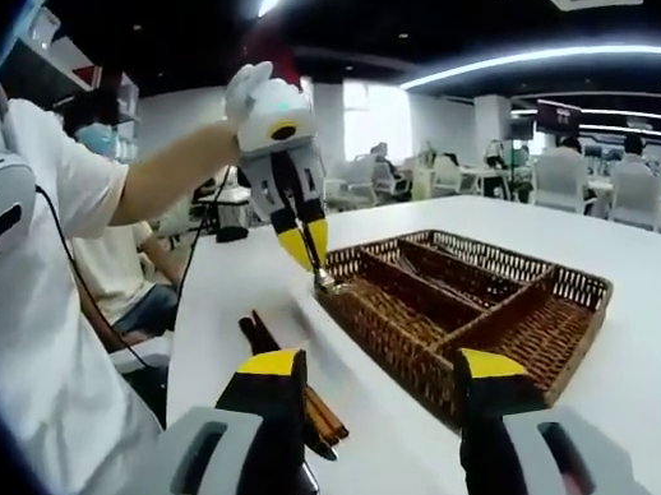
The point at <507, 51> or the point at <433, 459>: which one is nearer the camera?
The point at <433, 459>

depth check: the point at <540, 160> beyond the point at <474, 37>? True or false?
False

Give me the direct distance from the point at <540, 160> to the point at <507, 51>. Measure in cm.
Roughly 252 centimeters

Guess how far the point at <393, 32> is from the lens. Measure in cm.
Roughly 260 centimeters

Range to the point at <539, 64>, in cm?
Roughly 240 centimeters

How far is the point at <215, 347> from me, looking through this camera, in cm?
Roughly 28 centimeters

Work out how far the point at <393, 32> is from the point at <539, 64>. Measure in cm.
Roughly 228 centimeters

